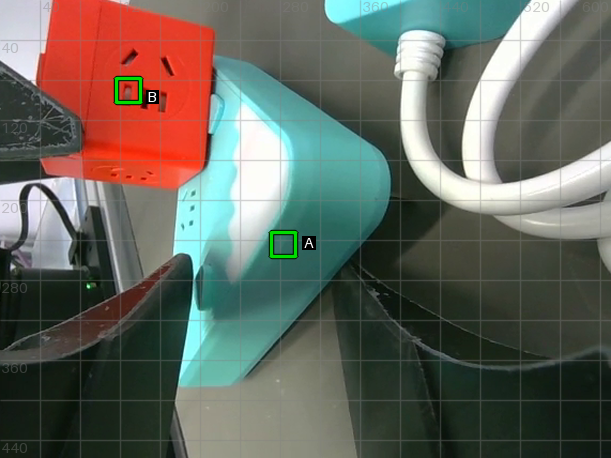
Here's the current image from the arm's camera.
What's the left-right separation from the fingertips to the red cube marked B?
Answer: Left: 4.9 cm.
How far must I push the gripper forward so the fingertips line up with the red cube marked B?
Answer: 5.1 cm.
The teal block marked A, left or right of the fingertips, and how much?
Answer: Right: 0.6 cm.
